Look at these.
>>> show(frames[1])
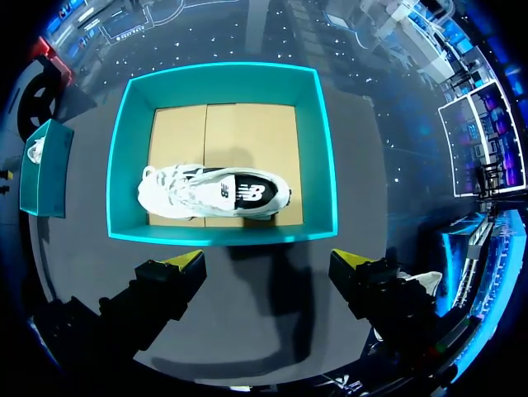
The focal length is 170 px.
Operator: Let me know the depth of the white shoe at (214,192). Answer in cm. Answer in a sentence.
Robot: The range from the camera to the white shoe at (214,192) is 26.7 centimeters.
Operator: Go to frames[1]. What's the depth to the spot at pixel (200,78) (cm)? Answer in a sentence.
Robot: The spot at pixel (200,78) has a depth from the camera of 26.8 centimeters.
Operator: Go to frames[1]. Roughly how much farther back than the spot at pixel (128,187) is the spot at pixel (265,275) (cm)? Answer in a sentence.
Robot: Relative to the spot at pixel (128,187), the spot at pixel (265,275) is further back by 9.9 centimeters.
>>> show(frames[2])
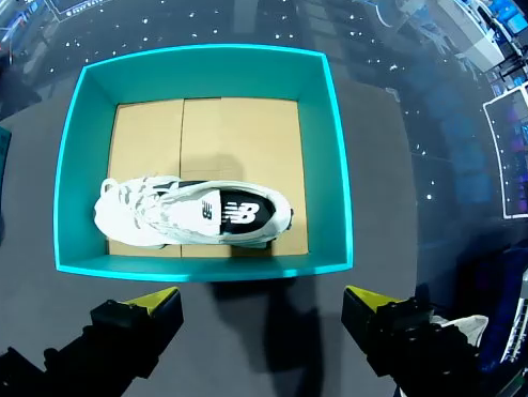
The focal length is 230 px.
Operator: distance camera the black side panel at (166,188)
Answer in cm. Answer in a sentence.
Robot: The black side panel at (166,188) is at a depth of 28.5 centimeters.
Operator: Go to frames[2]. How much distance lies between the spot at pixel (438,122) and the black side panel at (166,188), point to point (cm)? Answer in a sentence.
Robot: Measured in 3D, the distance from the spot at pixel (438,122) to the black side panel at (166,188) is 155.8 centimeters.
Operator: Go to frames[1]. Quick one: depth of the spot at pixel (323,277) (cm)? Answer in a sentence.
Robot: Along the camera's viewing axis, the spot at pixel (323,277) is 37.8 centimeters out.
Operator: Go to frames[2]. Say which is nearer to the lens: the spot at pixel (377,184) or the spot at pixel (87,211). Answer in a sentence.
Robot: Comparing how far the spot at pixel (377,184) and the spot at pixel (87,211) are from the camera, the nearer is the spot at pixel (87,211).
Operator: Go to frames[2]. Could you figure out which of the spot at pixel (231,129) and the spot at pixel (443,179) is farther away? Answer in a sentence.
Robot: Between the spot at pixel (231,129) and the spot at pixel (443,179), the one lying at greater depth is the spot at pixel (443,179).
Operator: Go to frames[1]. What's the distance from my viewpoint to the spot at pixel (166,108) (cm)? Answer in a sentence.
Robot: The photo places the spot at pixel (166,108) at a depth of 34.9 centimeters.
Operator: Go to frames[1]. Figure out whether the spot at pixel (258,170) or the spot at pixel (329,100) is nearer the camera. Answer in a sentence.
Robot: Of the spot at pixel (258,170) and the spot at pixel (329,100), the one nearer the lens is the spot at pixel (258,170).
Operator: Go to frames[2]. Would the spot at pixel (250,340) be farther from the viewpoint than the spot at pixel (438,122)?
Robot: No
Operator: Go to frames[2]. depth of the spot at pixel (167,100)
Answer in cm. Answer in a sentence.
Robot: The photo places the spot at pixel (167,100) at a depth of 36.8 centimeters.
